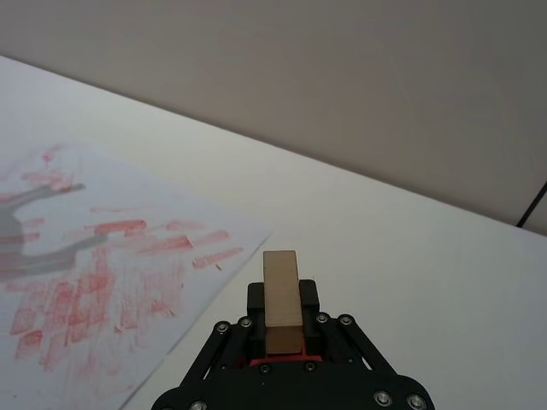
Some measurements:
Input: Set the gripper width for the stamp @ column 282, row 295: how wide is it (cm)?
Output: About 1.7 cm.
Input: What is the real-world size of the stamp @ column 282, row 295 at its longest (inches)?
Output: I'd put the stamp @ column 282, row 295 at 1.9 in.
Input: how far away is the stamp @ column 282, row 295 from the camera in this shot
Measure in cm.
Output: It's roughly 15.7 cm from the lens.
